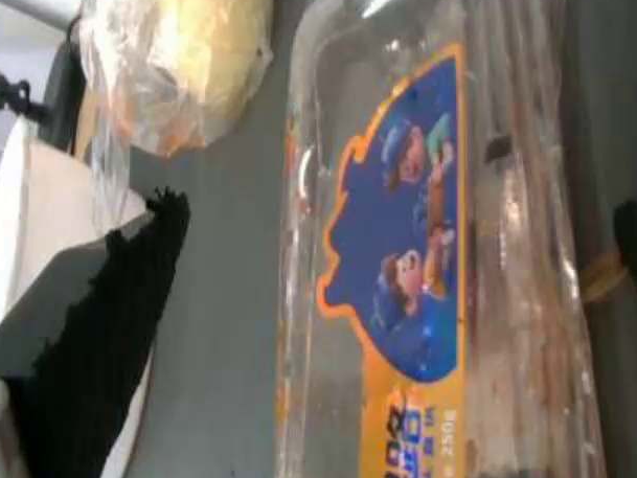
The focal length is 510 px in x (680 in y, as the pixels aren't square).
Question: the spot at pixel (x=623, y=347) or the labelled tray at (x=419, y=253) nearer to camera
1: the labelled tray at (x=419, y=253) 2: the spot at pixel (x=623, y=347)
Answer: 2: the spot at pixel (x=623, y=347)

Question: camera to the spot at pixel (x=426, y=91) distance pls
1: 28.2 cm 2: 15.4 cm
Answer: 2: 15.4 cm

Question: how far away is the spot at pixel (x=568, y=10) from the camera in this shot
1: 14.1 cm 2: 27.7 cm
Answer: 1: 14.1 cm

